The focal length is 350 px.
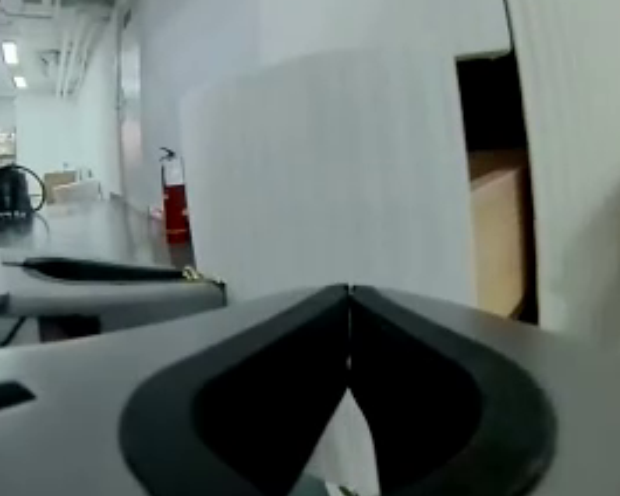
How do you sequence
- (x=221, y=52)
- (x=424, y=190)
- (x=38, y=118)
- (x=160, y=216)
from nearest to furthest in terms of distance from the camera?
(x=424, y=190)
(x=221, y=52)
(x=160, y=216)
(x=38, y=118)

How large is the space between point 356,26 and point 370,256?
14.3 centimetres

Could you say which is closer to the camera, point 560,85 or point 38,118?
point 560,85

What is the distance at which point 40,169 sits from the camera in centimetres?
480.5

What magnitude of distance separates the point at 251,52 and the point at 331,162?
1287mm

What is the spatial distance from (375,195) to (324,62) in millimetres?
52

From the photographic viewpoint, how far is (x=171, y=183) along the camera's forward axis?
1.790 meters

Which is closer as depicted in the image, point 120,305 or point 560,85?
point 120,305

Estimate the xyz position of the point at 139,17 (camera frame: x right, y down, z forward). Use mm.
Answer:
(-1482, -1749, 2367)

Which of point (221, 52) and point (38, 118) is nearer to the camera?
point (221, 52)

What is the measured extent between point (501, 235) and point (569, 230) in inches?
1.87

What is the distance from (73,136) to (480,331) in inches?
246.77

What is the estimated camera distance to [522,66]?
15.6 centimetres

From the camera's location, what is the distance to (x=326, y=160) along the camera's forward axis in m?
0.125

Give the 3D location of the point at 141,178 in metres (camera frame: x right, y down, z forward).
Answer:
(-1.367, -0.487, 2.764)

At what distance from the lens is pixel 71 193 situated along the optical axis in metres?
4.177

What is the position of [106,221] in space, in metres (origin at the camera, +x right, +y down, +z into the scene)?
(-1.548, -0.125, 2.623)

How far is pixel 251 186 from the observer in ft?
0.481

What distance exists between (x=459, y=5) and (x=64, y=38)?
18.871 ft

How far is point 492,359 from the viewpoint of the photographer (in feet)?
0.235

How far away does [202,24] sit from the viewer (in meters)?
1.472

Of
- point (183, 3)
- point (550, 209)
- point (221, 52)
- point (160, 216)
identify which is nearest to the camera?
point (550, 209)

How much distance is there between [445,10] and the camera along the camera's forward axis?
6.11 inches
